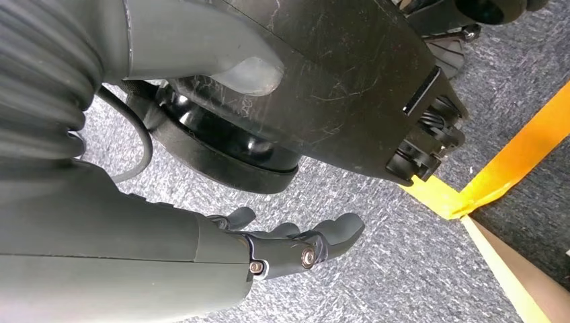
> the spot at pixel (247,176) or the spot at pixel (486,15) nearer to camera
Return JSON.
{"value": "spot at pixel (247,176)"}
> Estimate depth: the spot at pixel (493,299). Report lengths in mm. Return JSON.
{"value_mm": 536}
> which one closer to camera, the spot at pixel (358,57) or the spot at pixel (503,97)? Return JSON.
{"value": "spot at pixel (358,57)"}
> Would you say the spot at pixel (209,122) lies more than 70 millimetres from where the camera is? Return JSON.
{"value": true}
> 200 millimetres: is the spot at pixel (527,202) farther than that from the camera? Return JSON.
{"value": true}
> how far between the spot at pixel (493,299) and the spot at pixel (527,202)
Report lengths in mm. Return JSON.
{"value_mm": 187}
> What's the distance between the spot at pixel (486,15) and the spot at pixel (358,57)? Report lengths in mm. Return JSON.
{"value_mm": 200}
